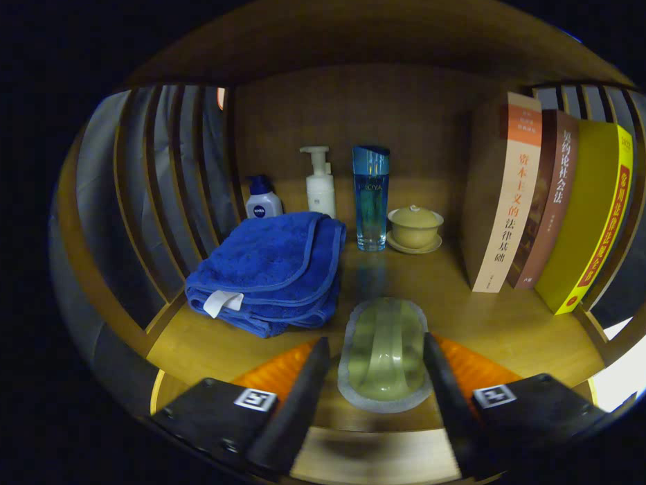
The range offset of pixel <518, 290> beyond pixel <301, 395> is 13.8 cm.
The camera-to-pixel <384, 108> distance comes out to 30.1 cm.
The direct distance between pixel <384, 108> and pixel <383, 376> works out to 40.2 cm.
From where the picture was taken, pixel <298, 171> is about 39.1 cm away.
